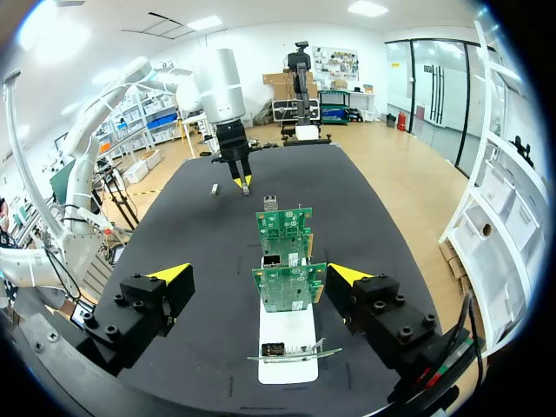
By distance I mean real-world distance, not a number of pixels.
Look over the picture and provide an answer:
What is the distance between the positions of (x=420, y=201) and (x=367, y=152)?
1.156 m

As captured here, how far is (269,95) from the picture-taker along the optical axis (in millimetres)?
3422

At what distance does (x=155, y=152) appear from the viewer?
2.968 m

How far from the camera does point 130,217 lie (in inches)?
67.74

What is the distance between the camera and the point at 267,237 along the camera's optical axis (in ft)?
0.770

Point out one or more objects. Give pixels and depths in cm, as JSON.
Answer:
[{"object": "cards", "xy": [287, 287], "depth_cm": 17.2}]

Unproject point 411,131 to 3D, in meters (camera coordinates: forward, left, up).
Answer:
(2.957, -3.302, 1.606)

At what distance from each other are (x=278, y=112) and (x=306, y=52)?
1653mm

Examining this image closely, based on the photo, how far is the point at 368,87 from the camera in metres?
3.276

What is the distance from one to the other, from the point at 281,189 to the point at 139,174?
302.2 cm

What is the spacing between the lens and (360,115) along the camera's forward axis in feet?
11.343

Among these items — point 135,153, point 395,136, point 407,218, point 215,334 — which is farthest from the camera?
point 135,153

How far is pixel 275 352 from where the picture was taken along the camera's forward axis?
9.2cm

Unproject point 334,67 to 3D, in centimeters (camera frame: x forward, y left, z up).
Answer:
(306.3, -151.7, 301.2)

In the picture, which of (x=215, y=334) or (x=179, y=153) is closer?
(x=215, y=334)

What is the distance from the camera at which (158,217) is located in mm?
465

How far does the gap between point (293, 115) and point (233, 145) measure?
3182mm

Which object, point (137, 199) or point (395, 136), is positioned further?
point (395, 136)
